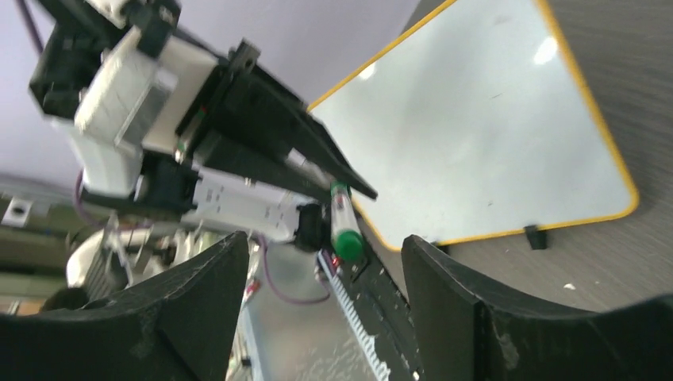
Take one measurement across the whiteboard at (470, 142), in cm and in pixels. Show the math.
Real size ≈ 27.2 cm
Opposite edges: (416, 28), (513, 232)
Size in the image = √((513 - 416)² + (232 - 28)²) = 226 px
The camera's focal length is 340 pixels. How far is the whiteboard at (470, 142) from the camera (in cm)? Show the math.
Distance = focal length × real size / size in the image = 340 × 27.2 / 226 = 40.9 cm
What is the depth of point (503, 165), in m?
0.390
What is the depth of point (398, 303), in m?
0.580
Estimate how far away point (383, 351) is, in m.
0.575
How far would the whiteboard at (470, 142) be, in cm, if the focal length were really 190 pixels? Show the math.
Distance = focal length × real size / size in the image = 190 × 27.2 / 226 = 22.9 cm
